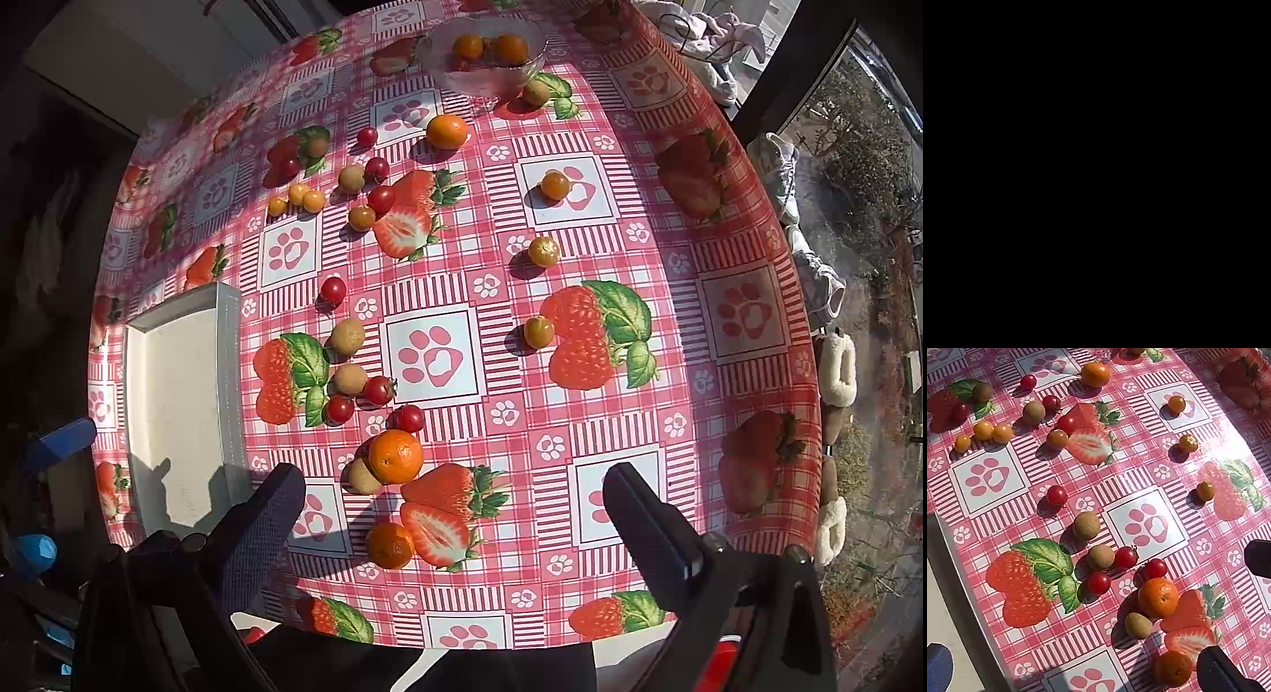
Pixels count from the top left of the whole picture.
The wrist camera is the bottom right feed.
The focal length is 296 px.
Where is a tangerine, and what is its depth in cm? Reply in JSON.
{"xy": [1157, 597], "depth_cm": 25.9}
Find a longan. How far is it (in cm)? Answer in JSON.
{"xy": [1139, 625], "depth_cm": 26.5}
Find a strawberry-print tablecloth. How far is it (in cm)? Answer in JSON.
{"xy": [994, 484], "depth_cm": 30.2}
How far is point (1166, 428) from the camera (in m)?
0.323
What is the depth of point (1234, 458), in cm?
32.1
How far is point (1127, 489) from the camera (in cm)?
30.4
